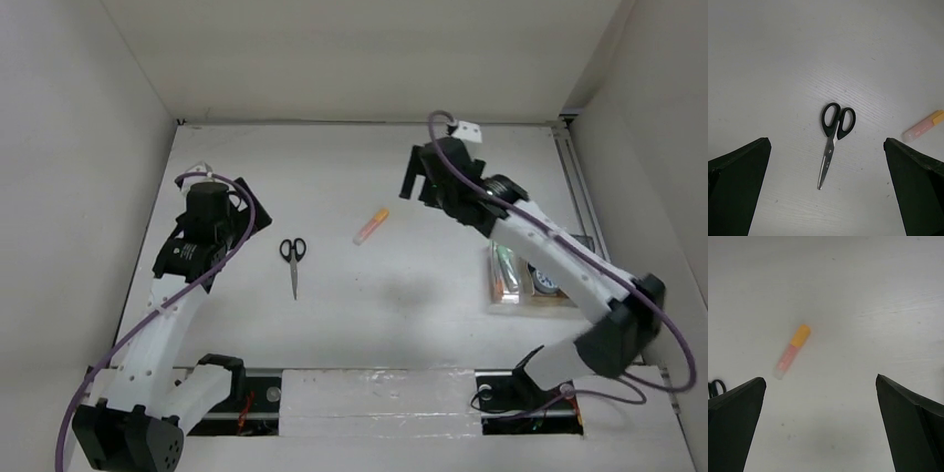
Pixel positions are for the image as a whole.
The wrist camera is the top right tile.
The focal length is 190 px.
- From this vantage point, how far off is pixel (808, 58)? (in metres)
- 0.334 m
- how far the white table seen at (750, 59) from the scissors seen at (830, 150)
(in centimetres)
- 20.0 cm
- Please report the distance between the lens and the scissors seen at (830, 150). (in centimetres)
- 34.6 cm
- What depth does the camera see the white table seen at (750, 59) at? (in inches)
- 12.1 in
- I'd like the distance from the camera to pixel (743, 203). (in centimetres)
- 10.8 cm
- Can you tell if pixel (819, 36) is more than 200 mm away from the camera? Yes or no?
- yes
